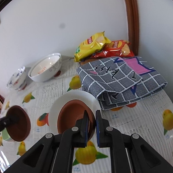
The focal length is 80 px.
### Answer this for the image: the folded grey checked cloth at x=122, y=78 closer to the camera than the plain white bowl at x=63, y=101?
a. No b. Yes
a

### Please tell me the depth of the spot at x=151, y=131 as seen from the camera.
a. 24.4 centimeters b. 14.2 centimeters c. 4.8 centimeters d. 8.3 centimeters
b

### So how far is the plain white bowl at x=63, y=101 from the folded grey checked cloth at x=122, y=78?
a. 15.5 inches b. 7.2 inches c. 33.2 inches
b

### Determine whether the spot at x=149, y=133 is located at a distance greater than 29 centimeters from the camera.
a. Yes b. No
b

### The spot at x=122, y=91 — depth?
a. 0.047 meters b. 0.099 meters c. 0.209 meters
c

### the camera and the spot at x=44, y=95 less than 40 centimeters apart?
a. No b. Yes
b

